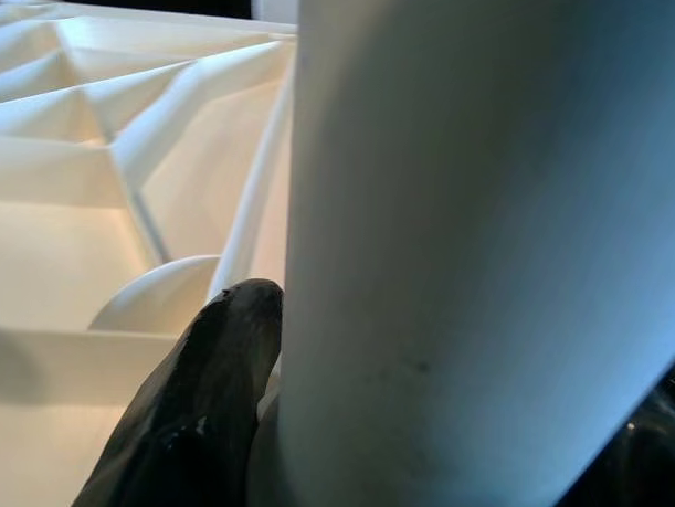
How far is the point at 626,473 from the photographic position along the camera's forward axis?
0.185 ft

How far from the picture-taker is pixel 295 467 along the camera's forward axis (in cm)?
6.1

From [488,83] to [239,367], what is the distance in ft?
0.160

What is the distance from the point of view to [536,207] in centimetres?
3.4

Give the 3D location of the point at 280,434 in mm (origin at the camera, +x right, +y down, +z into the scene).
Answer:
(-8, 25, 61)

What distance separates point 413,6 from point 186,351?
0.173 feet

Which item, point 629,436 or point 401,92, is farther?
point 629,436

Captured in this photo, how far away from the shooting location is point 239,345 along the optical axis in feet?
0.216

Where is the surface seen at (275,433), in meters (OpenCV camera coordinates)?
(-0.009, 0.025, 0.062)

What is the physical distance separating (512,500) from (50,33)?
310 mm

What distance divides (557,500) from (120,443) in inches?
2.22

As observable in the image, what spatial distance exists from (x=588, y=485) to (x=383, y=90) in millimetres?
56

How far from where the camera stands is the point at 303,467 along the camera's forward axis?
6.0 cm

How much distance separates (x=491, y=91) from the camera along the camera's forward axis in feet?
0.103

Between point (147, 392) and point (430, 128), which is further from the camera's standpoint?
point (147, 392)

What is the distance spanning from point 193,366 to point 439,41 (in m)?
0.050

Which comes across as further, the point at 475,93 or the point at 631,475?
the point at 631,475

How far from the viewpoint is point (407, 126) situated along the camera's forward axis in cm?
3.6

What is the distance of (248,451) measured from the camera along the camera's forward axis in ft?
0.208

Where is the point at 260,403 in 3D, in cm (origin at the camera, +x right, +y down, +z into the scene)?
(-1.2, 2.3, 6.7)

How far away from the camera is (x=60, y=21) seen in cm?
27.0
